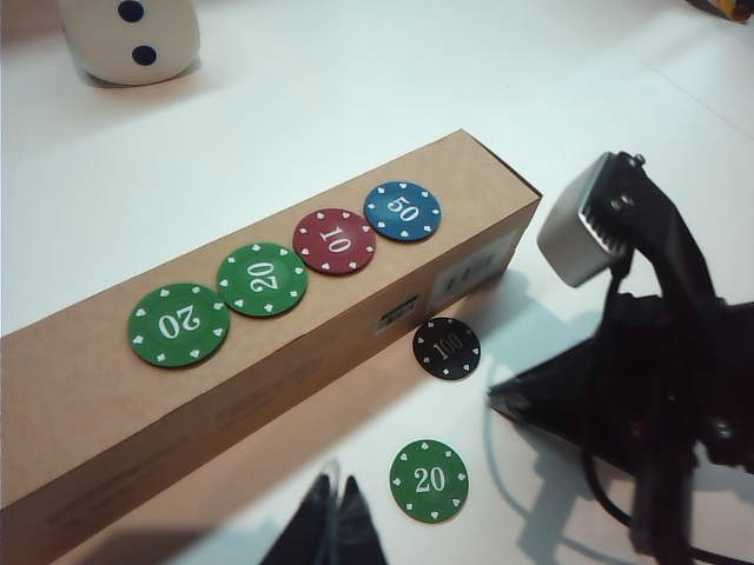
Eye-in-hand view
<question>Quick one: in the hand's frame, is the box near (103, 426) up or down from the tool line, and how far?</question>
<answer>5.9 cm down</answer>
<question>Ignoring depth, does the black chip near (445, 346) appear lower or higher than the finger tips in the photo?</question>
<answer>Higher</answer>
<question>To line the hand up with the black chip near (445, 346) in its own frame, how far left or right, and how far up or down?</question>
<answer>4.1 cm to the right, 9.9 cm down</answer>
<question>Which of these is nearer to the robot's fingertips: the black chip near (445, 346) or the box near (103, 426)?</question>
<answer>The box</answer>
